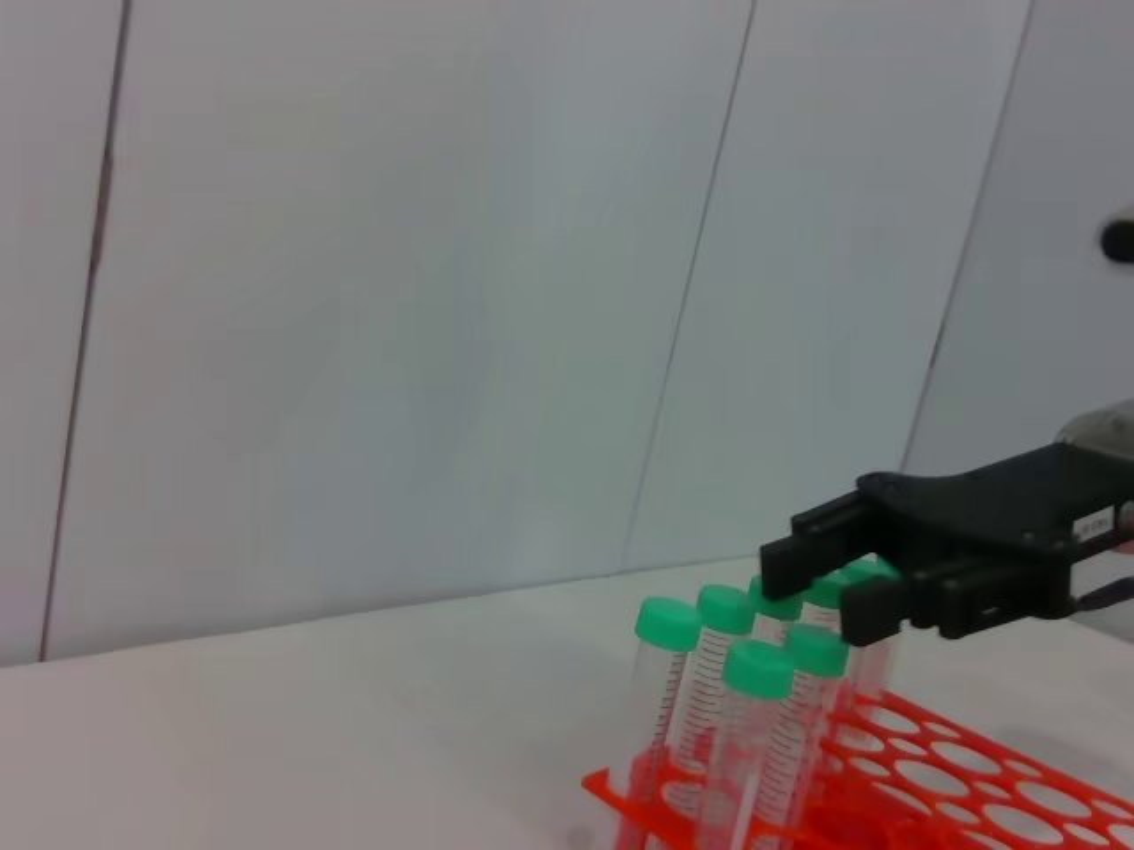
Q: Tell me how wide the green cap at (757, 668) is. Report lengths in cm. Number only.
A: 2.0
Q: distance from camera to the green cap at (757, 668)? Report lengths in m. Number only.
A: 0.324
